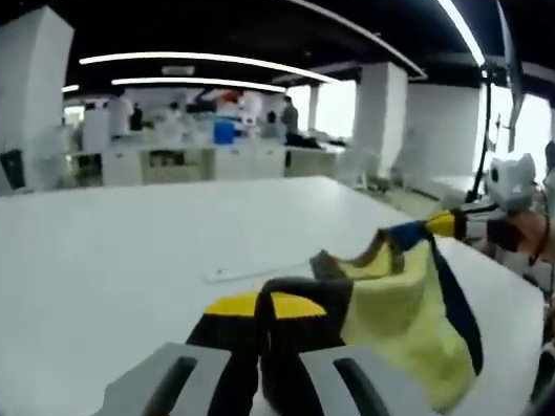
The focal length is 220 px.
For this image, determine the depth of the white table seen at (77, 266).
Answer: Roughly 0.28 meters from the viewpoint.
Ranking the spot at pixel (308, 53) and the spot at pixel (423, 223) by distance from the camera, which comes out farther?
Answer: I'd go with the spot at pixel (308, 53).
Next, the distance between the white table seen at (77, 266) and the spot at pixel (87, 135).
Answer: Close to 1.91 meters.
When you look at this picture and think about how far things are from the camera, which would you say is nearer, the spot at pixel (350, 36) or the spot at pixel (87, 135)?
Answer: The closer one is the spot at pixel (87, 135).
In this picture, how far from the camera is the spot at pixel (259, 254)?
Answer: About 0.44 meters from the camera.
Tell me which of the spot at pixel (295, 237) and the spot at pixel (201, 72) sits nearer to the lens.
Answer: The spot at pixel (295, 237), by the look of it.
How much distance lies between the spot at pixel (259, 254) and the spot at pixel (423, 223), point to point?
Answer: 0.31 meters
